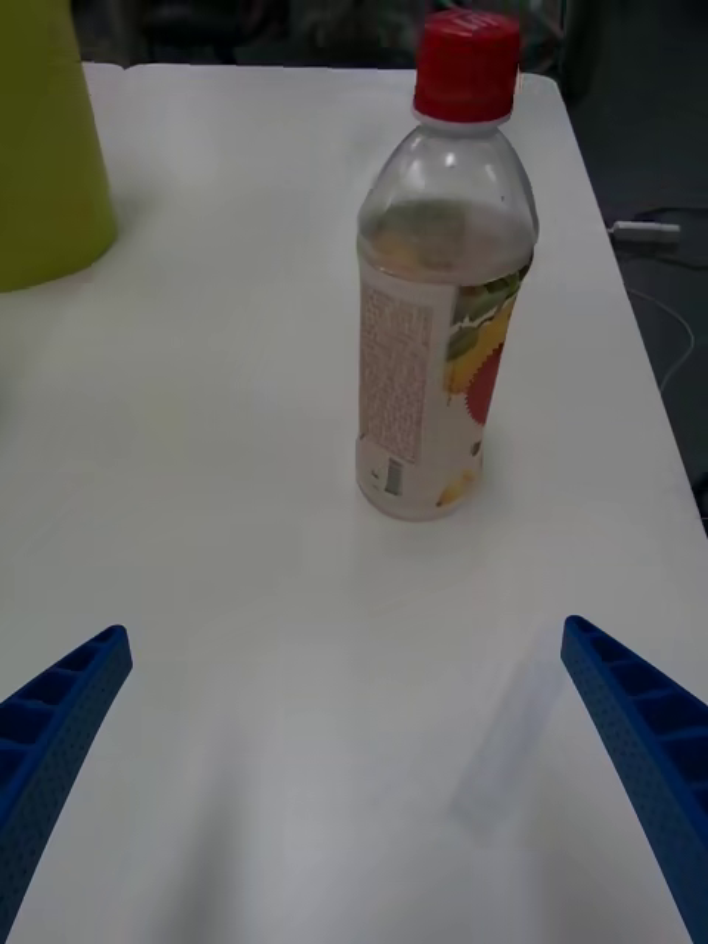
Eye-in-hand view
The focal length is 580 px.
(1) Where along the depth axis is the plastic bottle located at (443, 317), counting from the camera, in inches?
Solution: Roughly 8.4in
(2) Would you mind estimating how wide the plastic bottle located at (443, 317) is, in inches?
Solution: Roughly 2.5in
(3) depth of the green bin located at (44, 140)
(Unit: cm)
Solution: Roughly 39.8cm
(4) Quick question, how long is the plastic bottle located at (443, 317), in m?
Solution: Roughly 0.210m
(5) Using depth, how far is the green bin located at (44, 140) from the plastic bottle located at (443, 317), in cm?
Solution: Roughly 35.4cm
